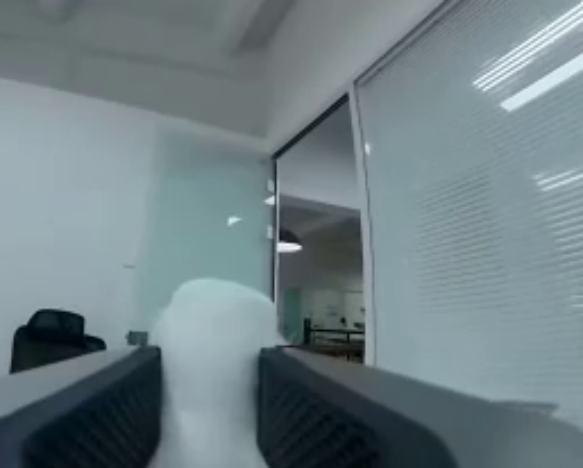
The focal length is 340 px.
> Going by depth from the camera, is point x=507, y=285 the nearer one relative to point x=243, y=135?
Yes
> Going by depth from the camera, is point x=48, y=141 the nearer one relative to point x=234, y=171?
Yes
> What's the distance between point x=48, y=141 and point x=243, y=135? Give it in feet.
Approx. 4.3 ft
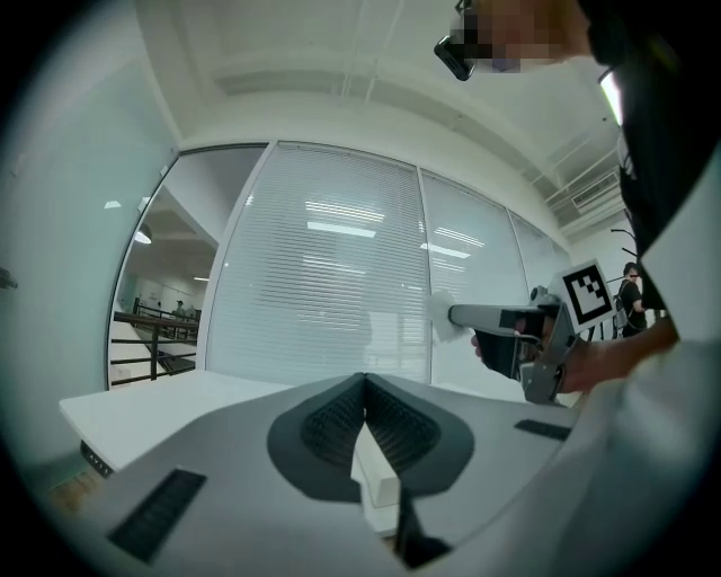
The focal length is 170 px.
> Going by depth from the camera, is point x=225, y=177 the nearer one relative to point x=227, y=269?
No
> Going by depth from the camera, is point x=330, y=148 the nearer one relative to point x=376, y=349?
No
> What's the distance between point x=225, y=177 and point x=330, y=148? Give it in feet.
Approx. 3.5 ft
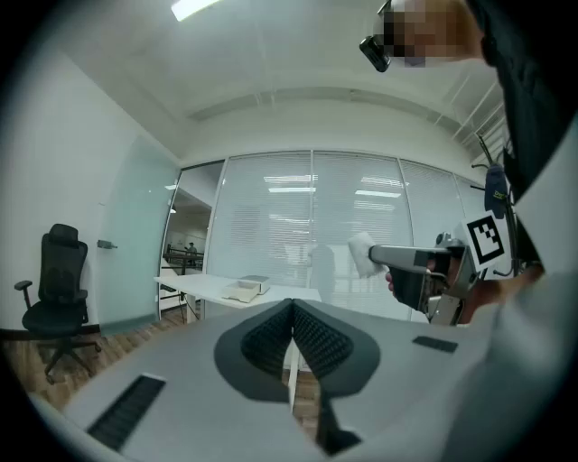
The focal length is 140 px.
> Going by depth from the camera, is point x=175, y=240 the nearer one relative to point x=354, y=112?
No
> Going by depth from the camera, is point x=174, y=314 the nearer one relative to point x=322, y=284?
No
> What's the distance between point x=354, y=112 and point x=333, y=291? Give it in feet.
Approx. 7.6 ft
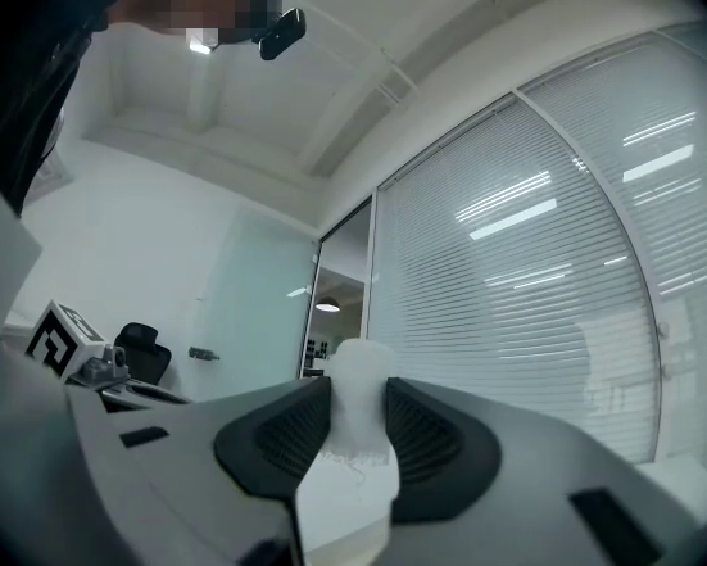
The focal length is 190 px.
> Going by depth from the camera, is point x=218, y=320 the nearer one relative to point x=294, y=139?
Yes
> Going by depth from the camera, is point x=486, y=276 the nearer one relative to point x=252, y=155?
Yes
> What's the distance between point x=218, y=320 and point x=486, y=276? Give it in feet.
Approx. 5.6 ft
